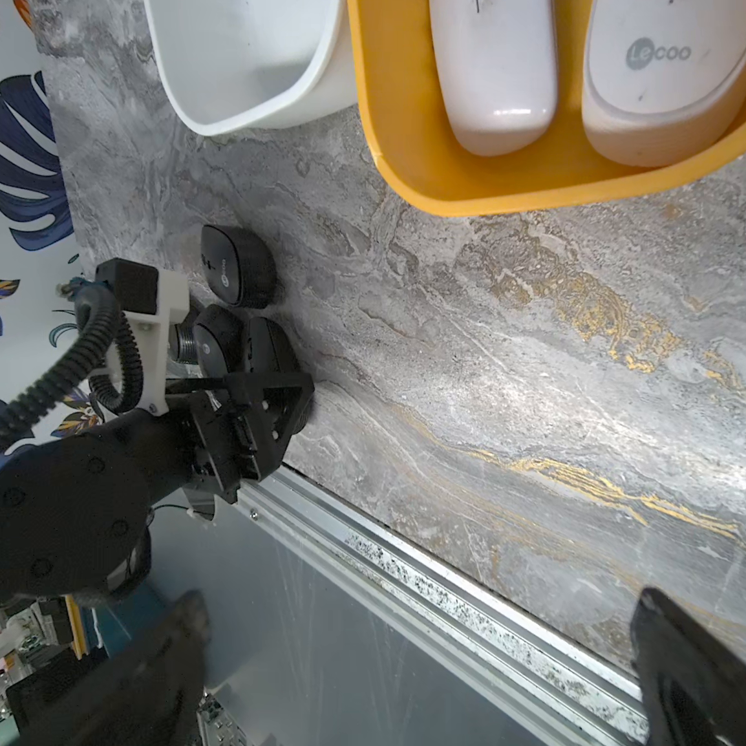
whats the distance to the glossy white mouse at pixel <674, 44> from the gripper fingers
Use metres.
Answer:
0.180
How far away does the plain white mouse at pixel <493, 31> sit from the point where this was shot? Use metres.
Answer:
0.179
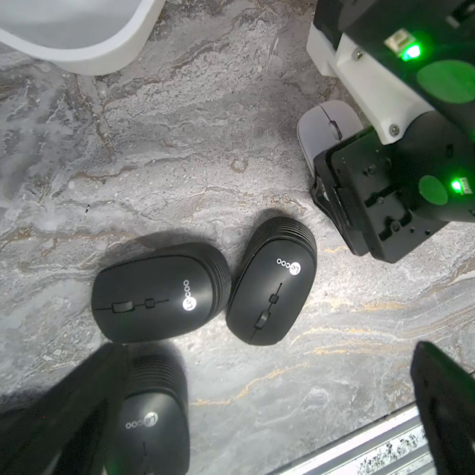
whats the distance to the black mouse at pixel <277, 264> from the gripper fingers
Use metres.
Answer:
0.134
